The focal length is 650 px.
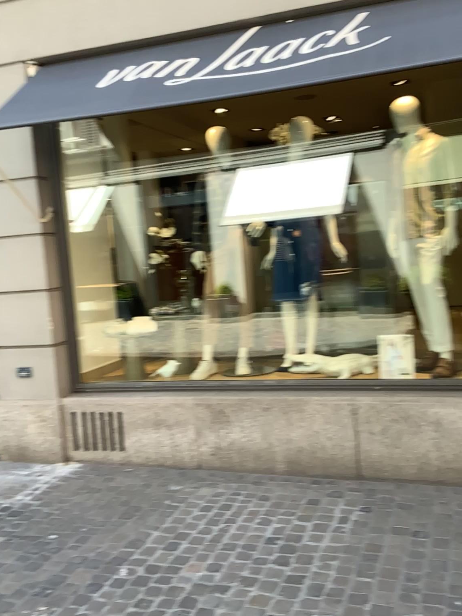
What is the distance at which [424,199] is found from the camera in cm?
434

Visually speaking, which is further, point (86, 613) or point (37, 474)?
point (37, 474)

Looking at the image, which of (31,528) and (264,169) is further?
(264,169)

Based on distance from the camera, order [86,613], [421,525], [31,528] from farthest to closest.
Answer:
[31,528]
[421,525]
[86,613]

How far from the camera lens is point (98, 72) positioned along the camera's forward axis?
4154mm

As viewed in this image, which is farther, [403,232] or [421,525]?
[403,232]

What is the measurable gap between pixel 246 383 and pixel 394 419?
1022 millimetres

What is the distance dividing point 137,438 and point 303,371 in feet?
4.15

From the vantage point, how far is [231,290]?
4.94 m

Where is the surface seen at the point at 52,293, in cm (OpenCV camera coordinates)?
(-131, -11, 479)

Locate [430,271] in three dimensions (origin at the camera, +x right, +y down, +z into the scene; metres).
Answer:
(1.35, -0.24, 4.33)

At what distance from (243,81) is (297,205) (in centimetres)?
131

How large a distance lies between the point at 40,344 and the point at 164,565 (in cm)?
215

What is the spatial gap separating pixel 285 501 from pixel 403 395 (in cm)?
98

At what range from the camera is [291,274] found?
464 cm

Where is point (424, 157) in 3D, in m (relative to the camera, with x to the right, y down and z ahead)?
(1.34, -1.04, 4.41)

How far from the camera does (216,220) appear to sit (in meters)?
4.94

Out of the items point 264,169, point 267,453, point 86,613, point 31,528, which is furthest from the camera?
point 264,169

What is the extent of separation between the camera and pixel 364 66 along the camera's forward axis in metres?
3.37

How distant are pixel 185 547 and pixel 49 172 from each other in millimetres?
2786

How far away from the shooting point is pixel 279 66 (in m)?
3.55

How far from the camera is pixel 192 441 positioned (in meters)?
4.48

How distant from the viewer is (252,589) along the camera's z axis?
2.94 meters
